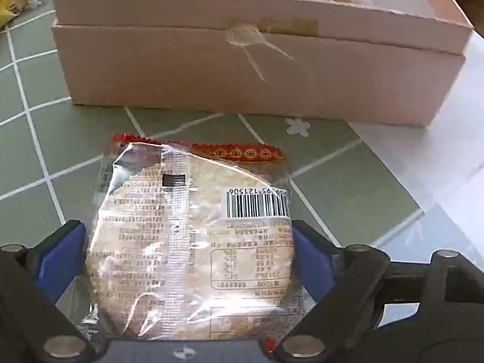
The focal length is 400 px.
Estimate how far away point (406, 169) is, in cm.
17.9
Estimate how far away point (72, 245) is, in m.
0.117
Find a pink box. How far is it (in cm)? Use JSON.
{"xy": [261, 70], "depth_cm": 18.1}
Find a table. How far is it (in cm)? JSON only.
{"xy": [6, 146], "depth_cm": 19.2}
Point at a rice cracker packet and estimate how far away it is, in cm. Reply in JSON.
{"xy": [193, 244], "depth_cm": 11.9}
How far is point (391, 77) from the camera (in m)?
0.174
